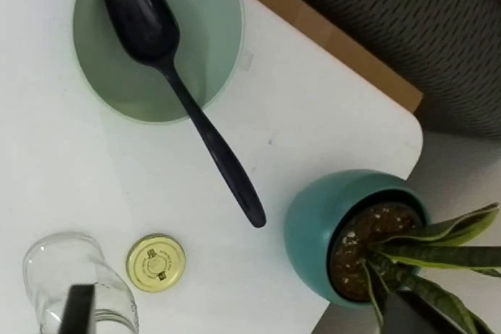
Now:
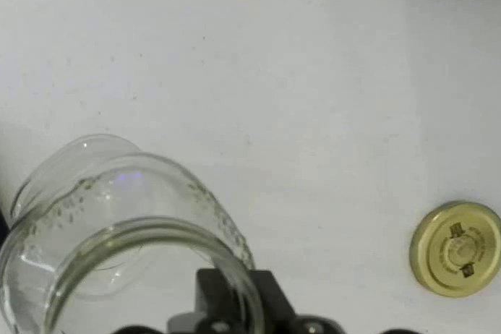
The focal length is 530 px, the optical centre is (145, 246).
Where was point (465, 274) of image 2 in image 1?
[160, 278]
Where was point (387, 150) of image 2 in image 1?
[104, 207]
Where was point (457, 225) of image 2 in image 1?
[151, 250]
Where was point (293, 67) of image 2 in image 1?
[34, 163]
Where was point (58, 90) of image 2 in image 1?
out of view
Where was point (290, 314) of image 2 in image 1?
on the gripper
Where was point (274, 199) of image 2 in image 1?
[31, 243]
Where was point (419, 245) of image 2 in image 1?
[128, 263]
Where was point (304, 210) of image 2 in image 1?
[53, 247]
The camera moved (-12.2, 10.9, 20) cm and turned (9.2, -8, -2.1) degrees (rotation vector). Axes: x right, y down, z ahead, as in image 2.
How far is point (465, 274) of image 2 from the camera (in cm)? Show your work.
In image 1: (160, 278)
Lens distortion: small
Without the rotation = (160, 278) rotated by (-9.2, 8, 2.1) degrees = (233, 368)
Parallax in x = 233 − 465 = -232 px
Pixels from centre = 233 − 145 = 88 px
Depth = (focal length × move right − pixels from centre × move ahead) / parallax = (530 × (-12.2) − 88 × 20) / (-232) = (-6466 − 1760) / (-232) = -8226 / (-232) = 35.5 cm
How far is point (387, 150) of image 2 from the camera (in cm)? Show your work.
In image 1: (104, 207)
Lens distortion: small
Without the rotation = (104, 207) rotated by (-9.2, 8, 2.1) degrees = (178, 292)
Parallax in x = 178 − 387 = -209 px
Pixels from centre = 178 − 145 = 33 px
Depth = (focal length × move right − pixels from centre × move ahead) / parallax = (530 × (-12.2) − 33 × 20) / (-209) = (-6466 − 660) / (-209) = -7126 / (-209) = 34.1 cm
